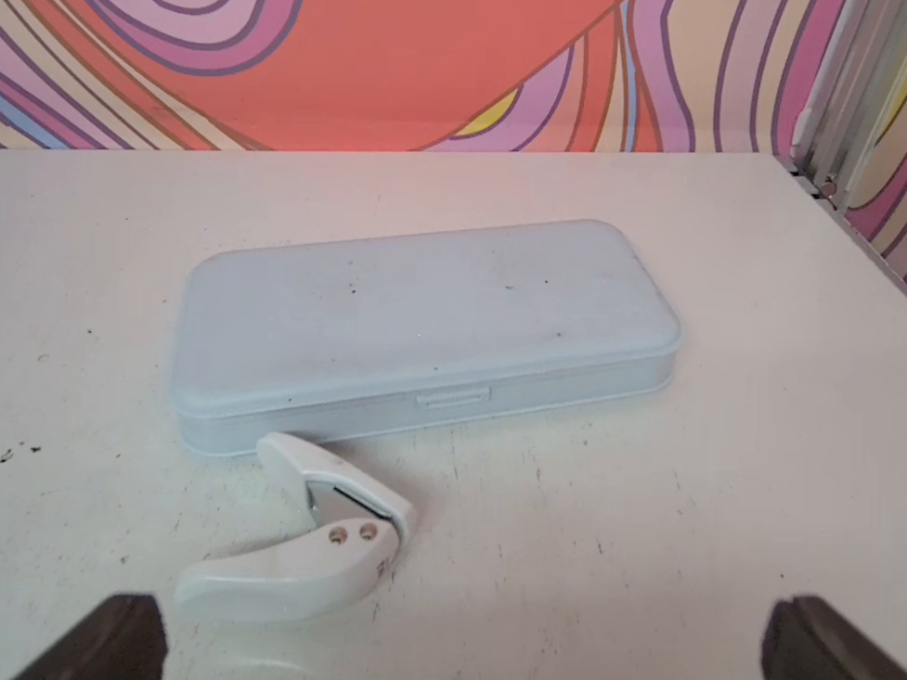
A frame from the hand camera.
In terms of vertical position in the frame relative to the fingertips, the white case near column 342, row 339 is further up.
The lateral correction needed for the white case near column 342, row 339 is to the left.
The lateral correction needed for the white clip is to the left.
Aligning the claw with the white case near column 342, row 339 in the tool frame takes 5.5 cm to the left and 3.8 cm down.
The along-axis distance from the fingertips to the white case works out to 14.1 cm.
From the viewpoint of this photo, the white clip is 17.9 cm away.
